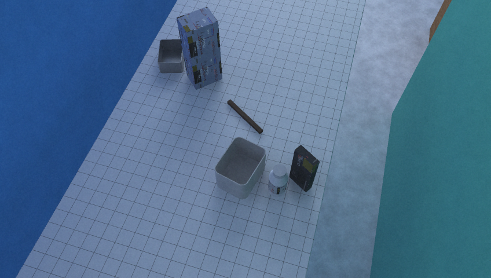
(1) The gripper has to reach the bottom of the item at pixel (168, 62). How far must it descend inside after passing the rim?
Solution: 1.6 inches.
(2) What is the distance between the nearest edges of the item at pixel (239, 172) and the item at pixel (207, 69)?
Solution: 9.2 inches.
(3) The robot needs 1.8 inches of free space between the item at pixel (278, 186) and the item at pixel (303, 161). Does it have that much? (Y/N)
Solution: N.
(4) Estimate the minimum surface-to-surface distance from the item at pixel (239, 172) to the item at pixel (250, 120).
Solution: 2.8 inches.
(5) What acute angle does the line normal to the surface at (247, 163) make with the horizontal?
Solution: 90 degrees.
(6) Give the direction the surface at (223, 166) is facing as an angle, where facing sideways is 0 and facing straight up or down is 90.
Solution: 1 degree.
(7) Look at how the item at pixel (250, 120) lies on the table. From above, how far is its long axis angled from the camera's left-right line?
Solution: 49 degrees.
